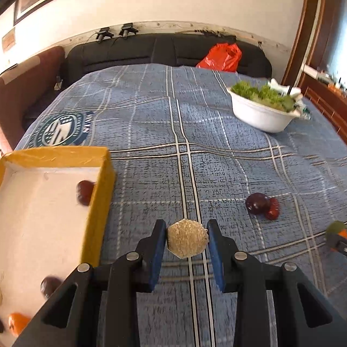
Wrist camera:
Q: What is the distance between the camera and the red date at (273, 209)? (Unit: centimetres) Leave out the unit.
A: 16.5
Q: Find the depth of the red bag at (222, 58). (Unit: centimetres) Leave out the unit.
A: 79.0
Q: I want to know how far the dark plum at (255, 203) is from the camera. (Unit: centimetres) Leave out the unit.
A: 16.8
